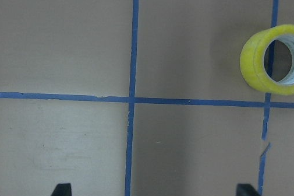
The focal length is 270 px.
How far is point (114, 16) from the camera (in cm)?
46.3
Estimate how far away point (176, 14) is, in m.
0.466
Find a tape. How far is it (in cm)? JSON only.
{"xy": [251, 59], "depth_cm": 43.3}
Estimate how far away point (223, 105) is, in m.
0.480
